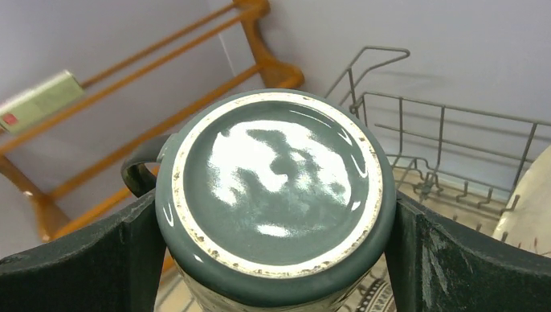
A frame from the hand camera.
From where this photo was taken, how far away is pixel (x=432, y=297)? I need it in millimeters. 93 mm
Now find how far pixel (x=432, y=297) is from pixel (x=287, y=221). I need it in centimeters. 4.6 cm
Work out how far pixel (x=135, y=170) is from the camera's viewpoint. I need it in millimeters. 172 mm
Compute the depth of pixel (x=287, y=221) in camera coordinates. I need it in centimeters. 11.0 cm
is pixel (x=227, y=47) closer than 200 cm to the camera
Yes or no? yes
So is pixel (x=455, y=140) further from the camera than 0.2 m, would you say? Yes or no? yes
